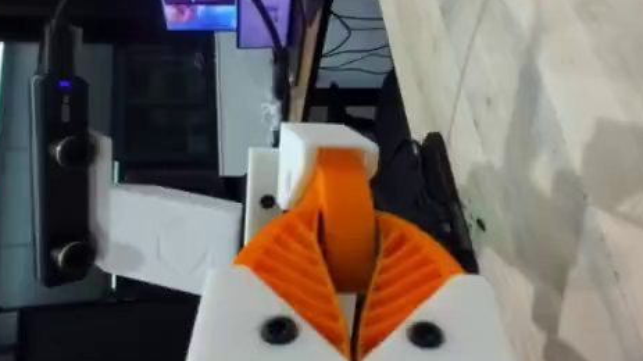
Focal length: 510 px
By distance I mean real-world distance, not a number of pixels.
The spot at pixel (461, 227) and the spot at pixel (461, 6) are 18.9 cm apart.
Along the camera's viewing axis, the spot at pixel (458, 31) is 44.0 cm out.
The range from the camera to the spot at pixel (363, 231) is 17.9 cm.
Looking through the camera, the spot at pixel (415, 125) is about 54.7 cm away.
